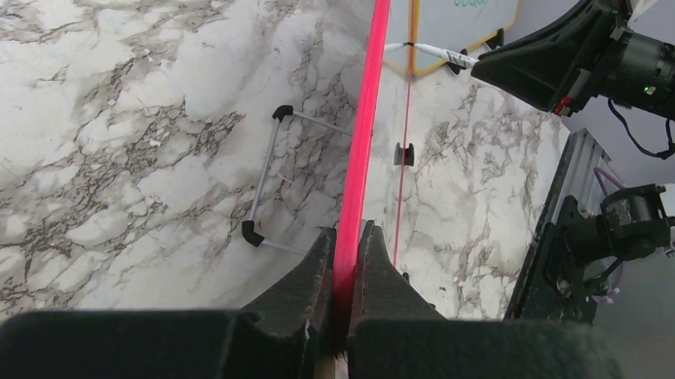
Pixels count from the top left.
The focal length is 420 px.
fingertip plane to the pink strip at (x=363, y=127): 1.2 cm
